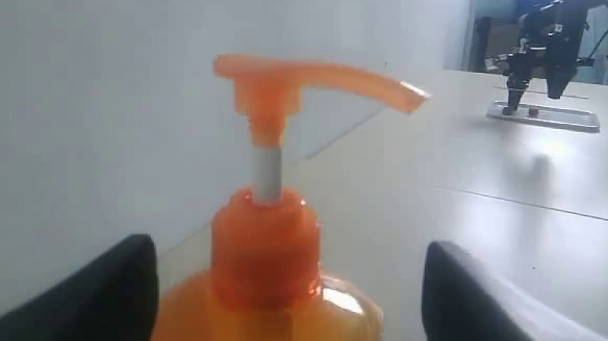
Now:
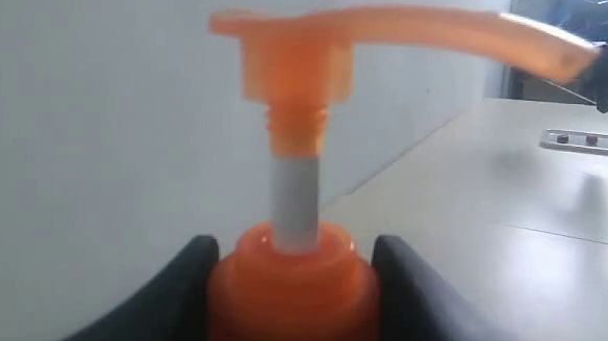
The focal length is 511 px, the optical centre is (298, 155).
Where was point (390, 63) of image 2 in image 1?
[353, 41]
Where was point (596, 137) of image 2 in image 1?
[537, 109]
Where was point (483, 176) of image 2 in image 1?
[437, 146]
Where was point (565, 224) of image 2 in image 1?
[504, 188]
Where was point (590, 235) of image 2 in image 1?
[524, 198]
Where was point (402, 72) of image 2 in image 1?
[364, 48]
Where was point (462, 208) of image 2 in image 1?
[415, 175]
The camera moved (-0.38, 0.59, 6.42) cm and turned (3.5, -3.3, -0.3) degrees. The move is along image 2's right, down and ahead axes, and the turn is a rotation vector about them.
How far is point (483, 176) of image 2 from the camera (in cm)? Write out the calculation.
Same point in image 1: (437, 146)
Lens distortion: small
Corrected for the turn = (437, 146) rotated by (-3.5, 3.3, 0.3) degrees = (469, 178)
Disparity in x = 469 - 483 = -14 px
Pixels from centre = 469 - 298 = 171 px
Depth = (focal length * move right - pixels from centre * move ahead) / disparity = (511 * (-0.38) - 171 * 6.42) / (-14) = (-194.18 - 1097.82) / (-14) = -1292 / (-14) = 92.3 cm
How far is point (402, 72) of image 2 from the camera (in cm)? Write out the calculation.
Same point in image 1: (364, 48)
Lens distortion: small
Corrected for the turn = (364, 48) rotated by (-3.5, 3.3, 0.3) degrees = (394, 80)
Disparity in x = 394 - 402 = -8 px, too small to triangulate
Depth ≈ 98.1 cm
